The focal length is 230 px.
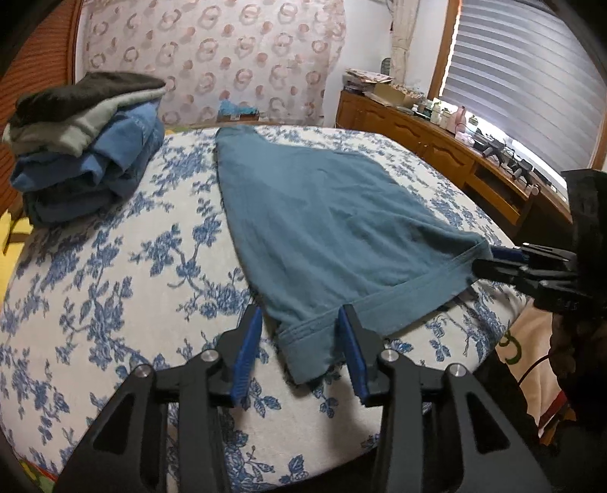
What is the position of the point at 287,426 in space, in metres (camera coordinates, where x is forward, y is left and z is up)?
(0.093, 0.007, -0.088)

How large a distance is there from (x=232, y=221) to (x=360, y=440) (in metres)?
0.18

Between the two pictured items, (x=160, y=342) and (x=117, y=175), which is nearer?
(x=160, y=342)

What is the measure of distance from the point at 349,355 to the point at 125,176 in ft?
0.83

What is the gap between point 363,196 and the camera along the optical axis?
240 mm

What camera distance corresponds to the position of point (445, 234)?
0.18m

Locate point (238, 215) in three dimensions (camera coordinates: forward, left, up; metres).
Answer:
(0.191, 0.054, 0.030)

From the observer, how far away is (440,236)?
0.602ft

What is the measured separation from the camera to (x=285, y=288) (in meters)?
0.15

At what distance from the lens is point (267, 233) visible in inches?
6.91

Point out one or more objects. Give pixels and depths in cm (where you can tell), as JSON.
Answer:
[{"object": "blind", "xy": [531, 76]}, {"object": "wooden cabinet", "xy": [436, 144], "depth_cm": 118.4}, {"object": "bed", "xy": [114, 266], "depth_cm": 13.9}]

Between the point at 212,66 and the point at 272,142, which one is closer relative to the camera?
the point at 272,142

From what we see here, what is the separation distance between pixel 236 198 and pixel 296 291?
0.11 m

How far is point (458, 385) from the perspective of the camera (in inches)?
2.16

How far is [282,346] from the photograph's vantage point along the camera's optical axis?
11.7cm

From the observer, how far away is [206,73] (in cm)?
137.7

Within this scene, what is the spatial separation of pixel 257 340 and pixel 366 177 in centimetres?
24.0

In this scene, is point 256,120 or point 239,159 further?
point 256,120
